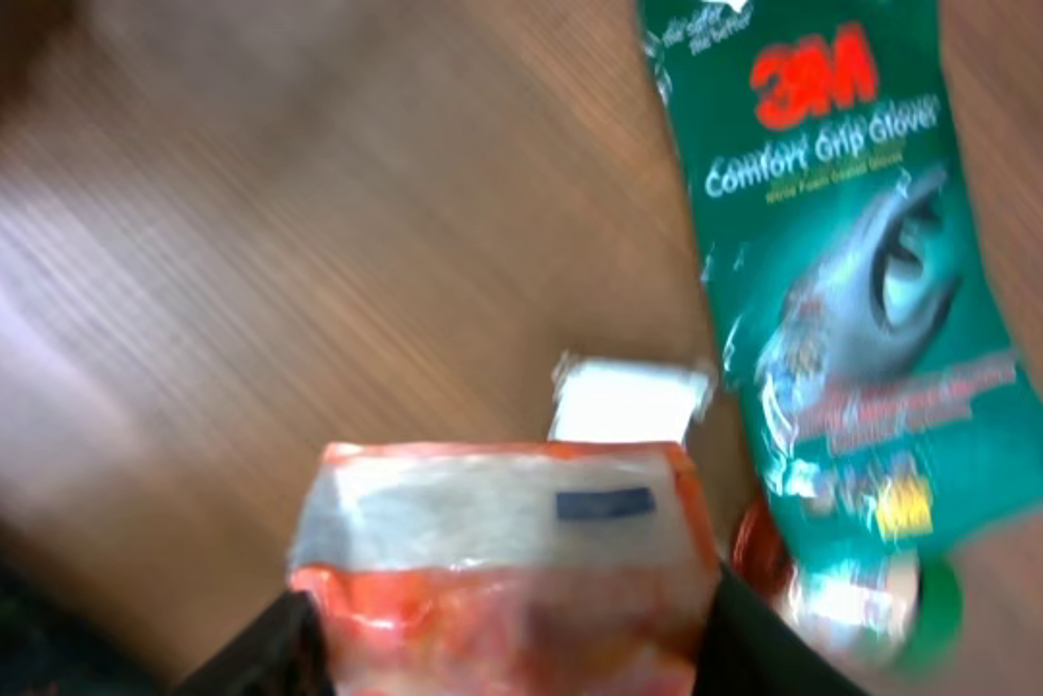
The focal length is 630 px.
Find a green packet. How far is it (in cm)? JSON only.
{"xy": [897, 422], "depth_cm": 28.6}
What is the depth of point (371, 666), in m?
0.067
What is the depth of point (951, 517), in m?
0.282
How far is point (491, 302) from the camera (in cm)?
30.7
